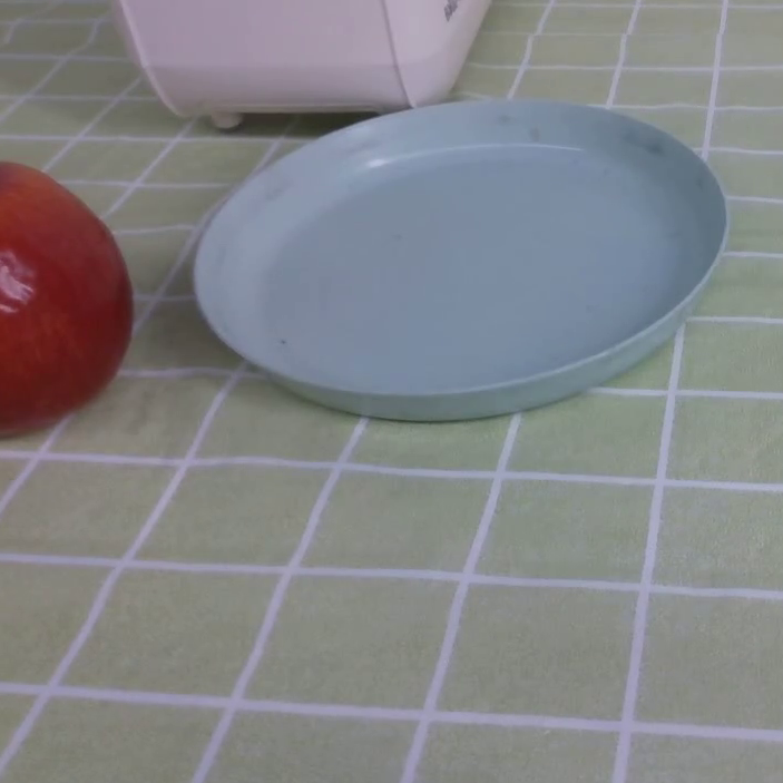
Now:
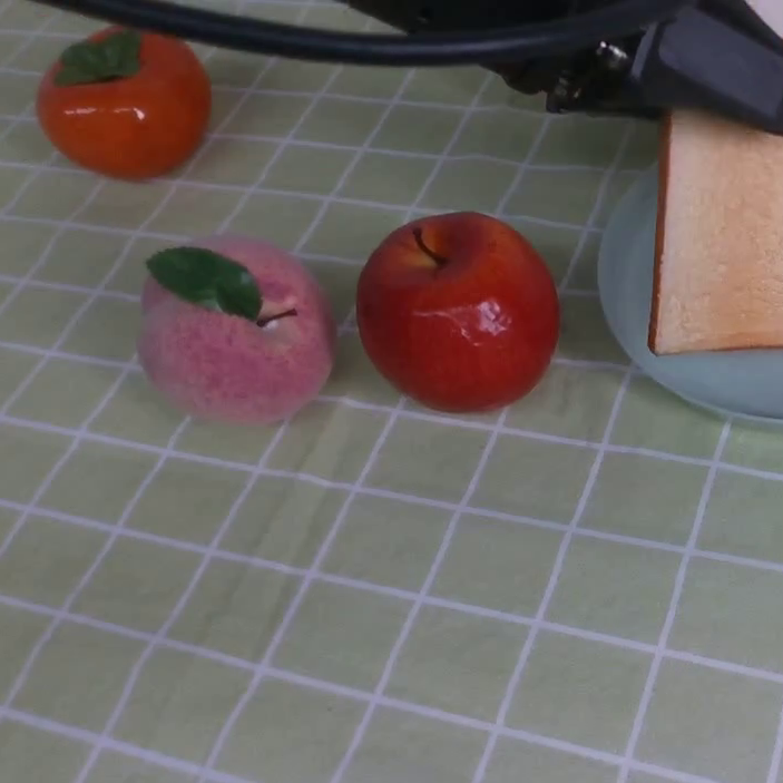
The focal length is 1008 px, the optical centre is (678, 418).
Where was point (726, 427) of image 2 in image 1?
[361, 424]
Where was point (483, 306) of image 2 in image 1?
out of view
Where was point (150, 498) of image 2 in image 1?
out of view
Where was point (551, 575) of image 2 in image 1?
[83, 623]
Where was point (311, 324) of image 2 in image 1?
out of view
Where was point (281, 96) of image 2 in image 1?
out of view
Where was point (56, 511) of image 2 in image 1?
out of view
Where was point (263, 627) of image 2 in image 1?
out of view
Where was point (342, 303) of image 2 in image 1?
out of view
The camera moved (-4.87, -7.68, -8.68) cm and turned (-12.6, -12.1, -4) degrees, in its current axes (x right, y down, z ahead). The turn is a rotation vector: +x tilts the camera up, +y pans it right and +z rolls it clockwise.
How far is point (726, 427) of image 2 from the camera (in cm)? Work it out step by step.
In image 1: (361, 424)
Lens distortion: small
With the camera's turn undone = (361, 424) rotated by (12.6, 12.1, 4) degrees = (587, 188)
Shift in y = 188 − 427 = -239 px
Pixels from centre = 188 − 418 = -230 px
Depth = (focal length × move down − pixels from centre × move ahead) / shift = (1008 × (-7.68) − (-230) × (-8.68)) / (-239) = (-7741.44 − 1996.4) / (-239) = -9737.84 / (-239) = 40.7 cm
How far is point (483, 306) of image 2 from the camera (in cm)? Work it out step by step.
In image 1: out of view, so can't triangulate
Depth by eye ≈ 38.0 cm
